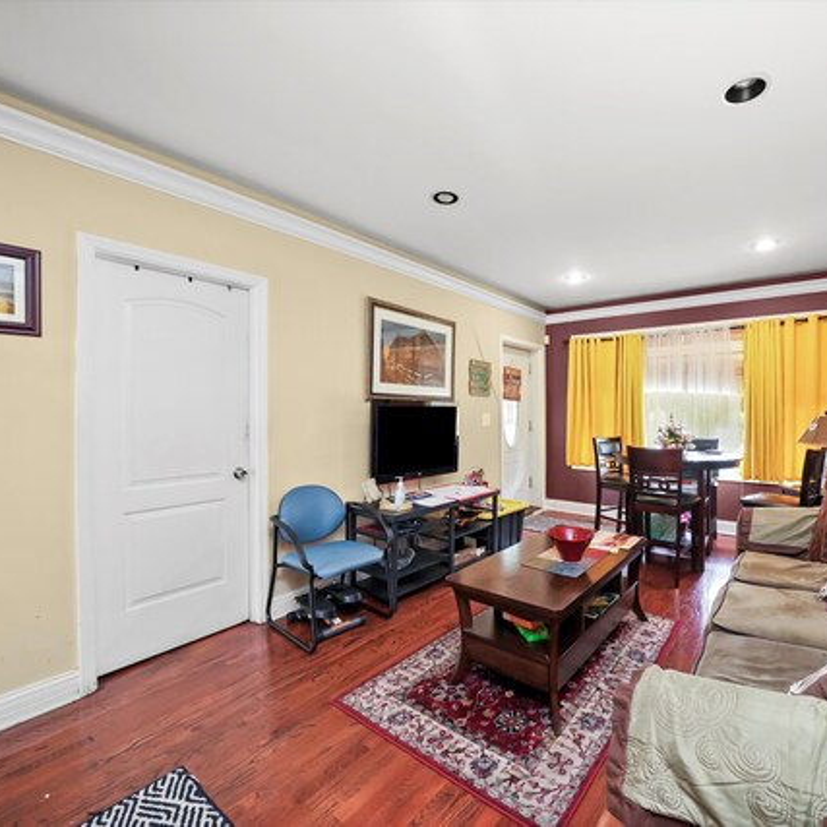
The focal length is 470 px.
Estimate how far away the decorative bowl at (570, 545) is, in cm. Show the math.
Endpoints: (547, 534), (594, 534)
True size ≈ 23.4 cm
Apparent size = 594 − 547 = 47 px
Depth = focal length × true size ÷ apparent size = 470 × 23.4 ÷ 47 = 234.0 cm
